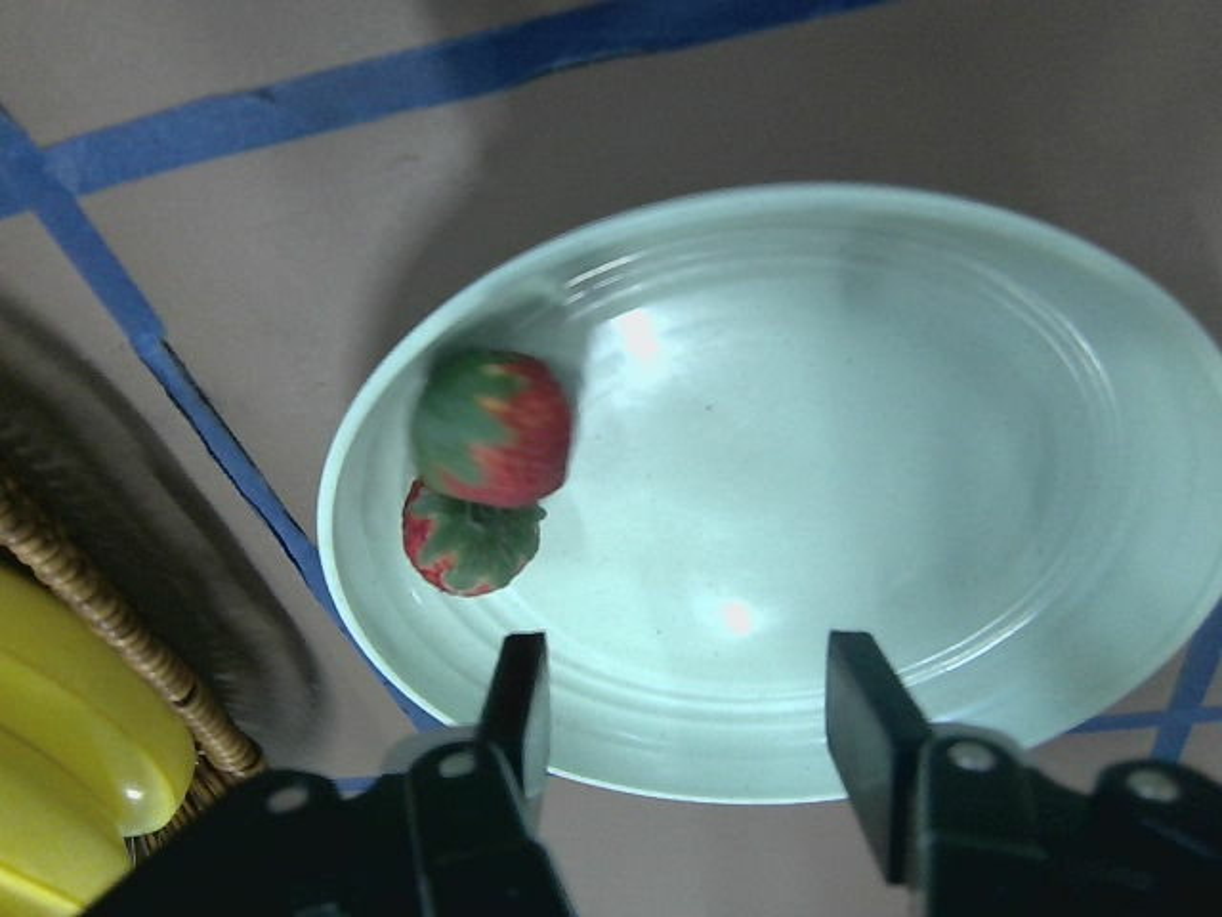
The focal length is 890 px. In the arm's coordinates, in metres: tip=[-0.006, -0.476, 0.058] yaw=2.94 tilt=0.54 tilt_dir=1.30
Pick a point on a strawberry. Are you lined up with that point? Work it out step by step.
Strawberry: pixel (493, 415)
Where the gripper would land: (690, 466)
Error right in the picture ≈ -0.037 m
Error up in the picture ≈ 0.028 m
Picture right, in the arm's axes = (cos(yaw), sin(yaw)) = (cos(2.94), sin(2.94)) = (-0.980, 0.200)
Picture up, in the arm's axes = (-sin(yaw), cos(yaw)) = (-0.200, -0.980)
Move = error right × picture right + error up × picture up = -0.037 × (-0.980, 0.200) + 0.028 × (-0.200, -0.980) = (0.031, -0.035) m
Goal = tip + move = (-0.006, -0.476) + (0.031, -0.035) = (0.025, -0.511) m
Length of the move = √(0.031² + (-0.035)²) = 0.047 m
Lined up (within 0.02 m)? 0.047 ≥ 0.02, so no
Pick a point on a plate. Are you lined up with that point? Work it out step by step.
Plate: pixel (902, 415)
Where the gripper would land: (690, 466)
Error right in the picture ≈ 0.044 m
Error up in the picture ≈ 0.016 m
Picture right, in the arm's axes = (cos(yaw), sin(yaw)) = (cos(2.94), sin(2.94)) = (-0.980, 0.200)
Picture up, in the arm's axes = (-sin(yaw), cos(yaw)) = (-0.200, -0.980)
Move = error right × picture right + error up × picture up = 0.044 × (-0.980, 0.200) + 0.016 × (-0.200, -0.980) = (-0.046, -0.007) m
Goal = tip + move = (-0.006, -0.476) + (-0.046, -0.007) = (-0.052, -0.483) m
Length of the move = √((-0.046)² + (-0.007)²) = 0.047 m
Lined up (within 0.02 m)? 0.047 ≥ 0.02, so no
